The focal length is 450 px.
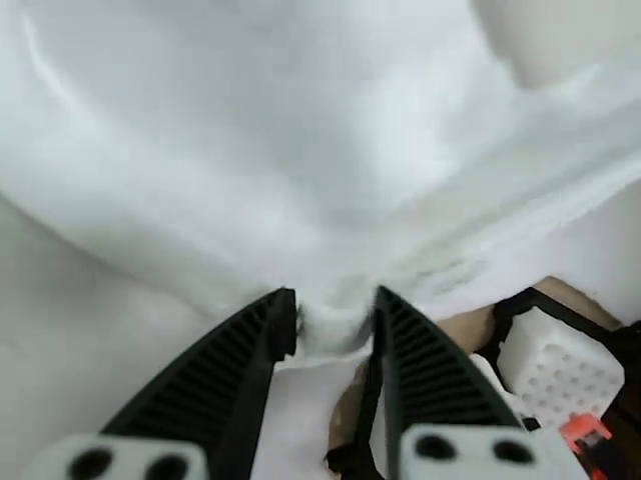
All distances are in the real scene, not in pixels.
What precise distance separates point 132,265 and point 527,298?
144 mm

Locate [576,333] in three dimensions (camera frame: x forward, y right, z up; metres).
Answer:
(0.177, 0.100, -0.036)

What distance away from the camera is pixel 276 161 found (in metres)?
0.144

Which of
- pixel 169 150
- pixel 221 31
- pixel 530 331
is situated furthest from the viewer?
pixel 530 331

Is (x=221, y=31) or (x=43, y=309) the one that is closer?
(x=221, y=31)

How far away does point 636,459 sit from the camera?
0.196m

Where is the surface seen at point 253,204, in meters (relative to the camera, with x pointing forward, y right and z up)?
(0.150, -0.022, 0.012)

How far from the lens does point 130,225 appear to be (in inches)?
5.64

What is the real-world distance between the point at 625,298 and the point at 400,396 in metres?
0.132

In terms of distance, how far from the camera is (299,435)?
19.5cm

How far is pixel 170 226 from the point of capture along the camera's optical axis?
14.5cm

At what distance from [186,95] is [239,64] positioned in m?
0.017

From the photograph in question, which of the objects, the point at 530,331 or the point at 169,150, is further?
the point at 530,331

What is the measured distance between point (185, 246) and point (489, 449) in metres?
0.106

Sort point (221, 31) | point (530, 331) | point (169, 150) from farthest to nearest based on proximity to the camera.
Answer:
point (530, 331), point (169, 150), point (221, 31)

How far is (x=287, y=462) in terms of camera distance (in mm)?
204

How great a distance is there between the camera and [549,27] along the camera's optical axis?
11.8 centimetres

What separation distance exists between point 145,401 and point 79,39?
8.5 cm

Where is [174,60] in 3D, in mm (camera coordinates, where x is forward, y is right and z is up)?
(112, -36, 44)

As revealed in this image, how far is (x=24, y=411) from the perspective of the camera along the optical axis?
16.3 centimetres

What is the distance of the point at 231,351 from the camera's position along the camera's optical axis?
11.5 centimetres

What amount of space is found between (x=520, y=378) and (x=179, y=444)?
13.8 centimetres
